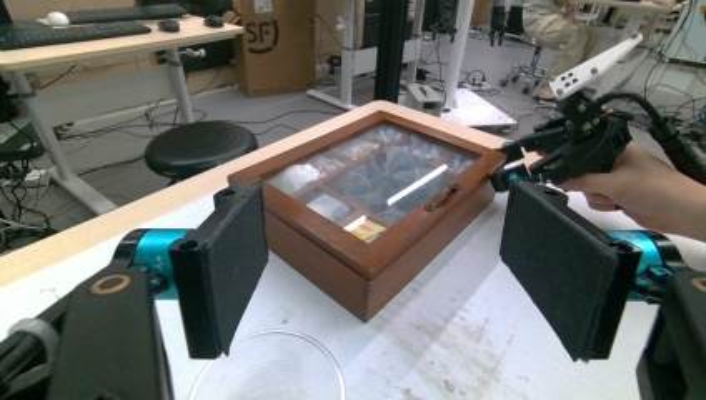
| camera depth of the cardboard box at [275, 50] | 2.503 m. |
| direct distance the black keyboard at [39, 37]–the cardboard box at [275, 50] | 1.554 m. |
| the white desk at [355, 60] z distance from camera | 2.338 m. |
